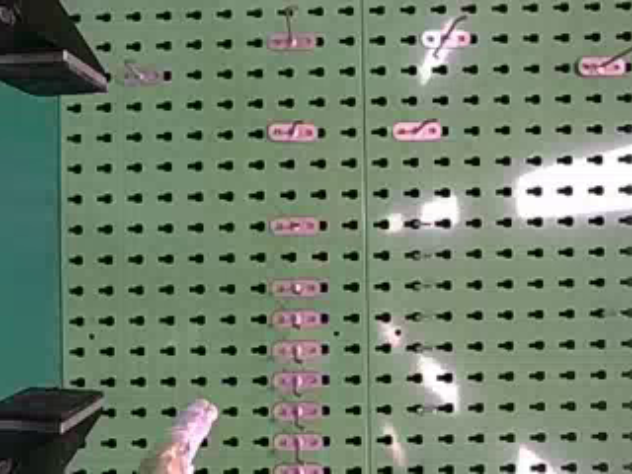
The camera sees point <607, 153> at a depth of 70.1 cm.
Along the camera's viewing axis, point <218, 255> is 68.8 cm out.
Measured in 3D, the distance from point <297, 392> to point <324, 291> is 16.9 cm.
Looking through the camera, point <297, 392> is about 69.0 cm away.
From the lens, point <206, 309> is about 68.7 cm away.
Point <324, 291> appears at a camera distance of 70.3 cm.
